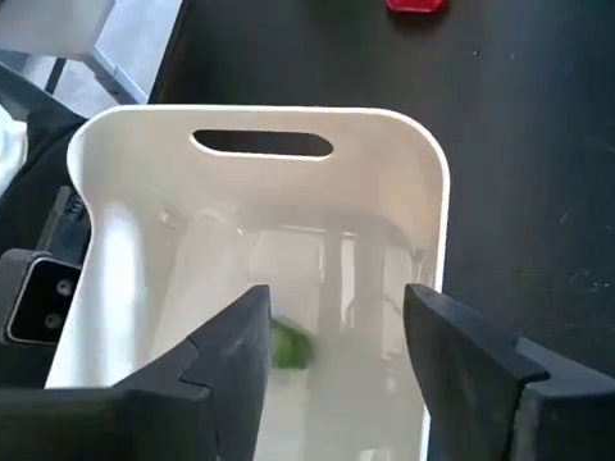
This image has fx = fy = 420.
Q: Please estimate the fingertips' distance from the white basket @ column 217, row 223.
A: About 11.5 centimetres
